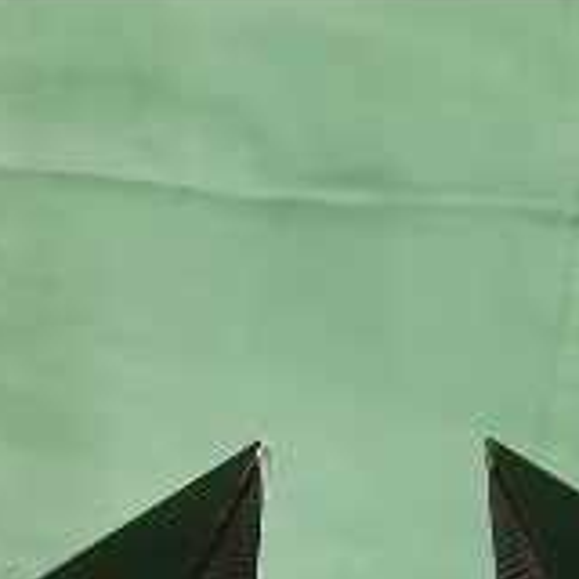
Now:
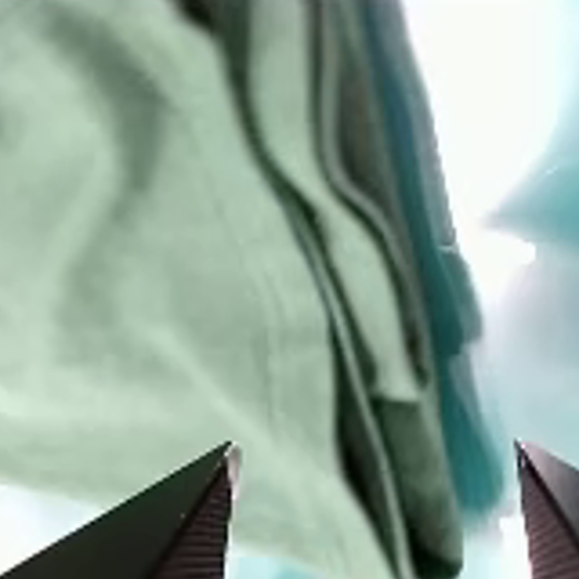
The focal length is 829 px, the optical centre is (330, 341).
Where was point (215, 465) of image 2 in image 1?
on the gripper
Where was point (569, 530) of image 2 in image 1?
on the gripper
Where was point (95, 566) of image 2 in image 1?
on the gripper
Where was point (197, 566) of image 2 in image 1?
on the gripper
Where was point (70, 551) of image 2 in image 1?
on the gripper
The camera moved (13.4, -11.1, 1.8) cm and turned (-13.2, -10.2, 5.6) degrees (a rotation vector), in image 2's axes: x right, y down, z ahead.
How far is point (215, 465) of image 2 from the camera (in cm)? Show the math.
Match in image 1: it moves with the camera, so can't triangulate
Depth ≈ 15.5 cm
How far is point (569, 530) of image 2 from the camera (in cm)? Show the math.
Match in image 1: it moves with the camera, so can't triangulate
Depth ≈ 13.4 cm
